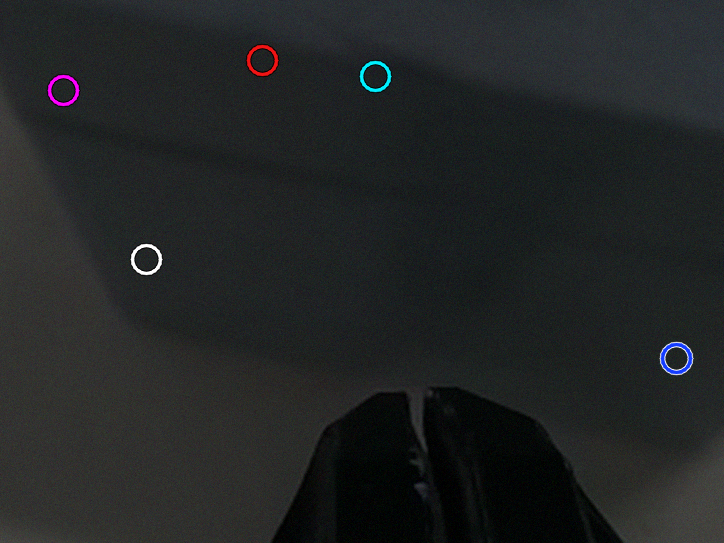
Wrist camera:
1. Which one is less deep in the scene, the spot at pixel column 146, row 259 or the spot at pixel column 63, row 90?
I'd say the spot at pixel column 63, row 90.
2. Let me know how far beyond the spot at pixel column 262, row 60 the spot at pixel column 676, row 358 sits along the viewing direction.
24 millimetres farther.
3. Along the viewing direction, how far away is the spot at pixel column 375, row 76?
It's about 74 millimetres away.
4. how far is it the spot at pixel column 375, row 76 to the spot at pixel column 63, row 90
25 millimetres
